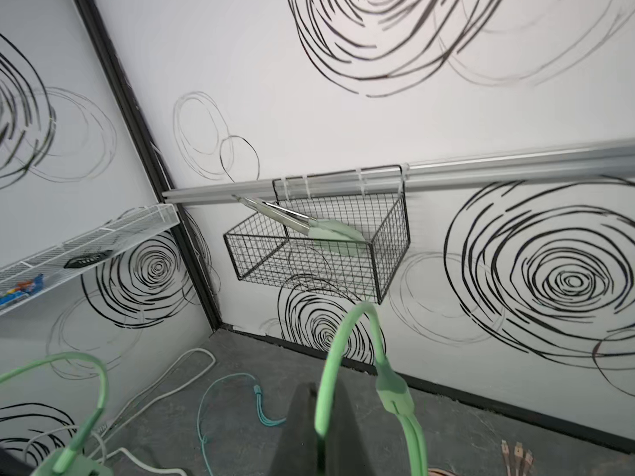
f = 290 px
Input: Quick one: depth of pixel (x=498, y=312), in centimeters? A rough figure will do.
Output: Close to 50 centimeters.
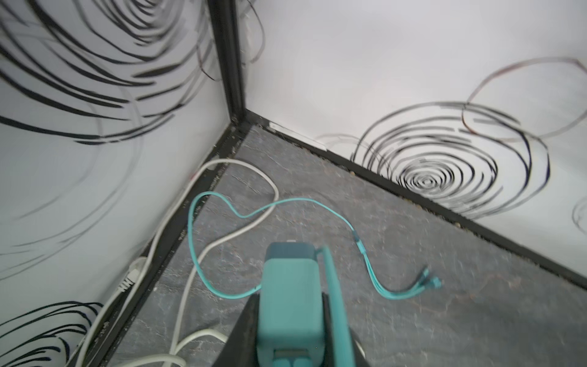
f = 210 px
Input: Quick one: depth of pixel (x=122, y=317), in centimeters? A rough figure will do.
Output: Close to 30 centimeters.
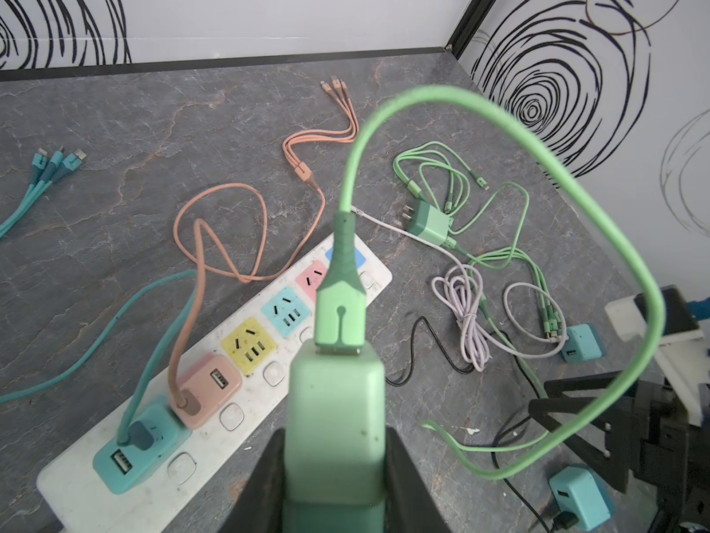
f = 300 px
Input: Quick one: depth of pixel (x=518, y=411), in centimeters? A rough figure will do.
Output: Close to 35 centimeters.
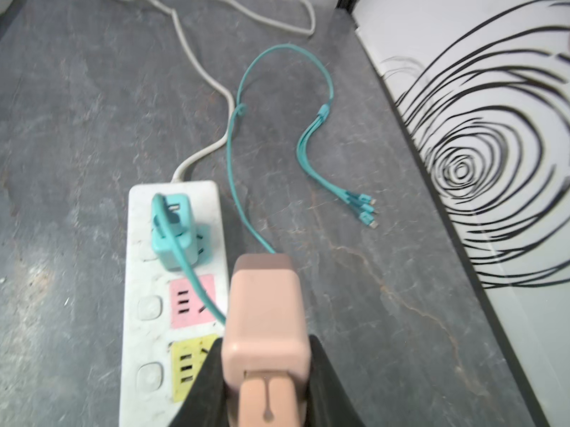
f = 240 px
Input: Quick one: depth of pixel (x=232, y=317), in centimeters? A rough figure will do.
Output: Close to 7 centimeters.
